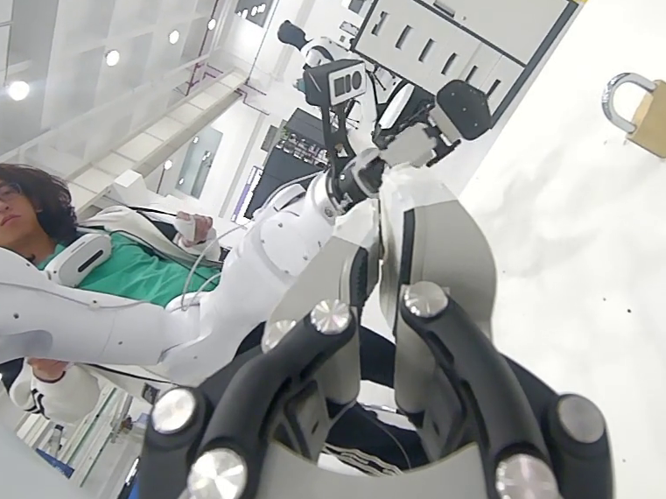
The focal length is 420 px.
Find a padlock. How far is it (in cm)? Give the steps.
Location: (657, 123)
Edges: (627, 138), (661, 80)
Apparent size = √((661 - 627)² + (138 - 80)²) = 67 px
Physical size ≈ 4.3 cm
Depth = focal length · physical size / apparent size = 420 · 4.3 / 67 = 27.0 cm
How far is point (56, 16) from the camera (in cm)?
391.8
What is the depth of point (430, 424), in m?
0.09
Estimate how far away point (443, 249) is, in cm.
10.0
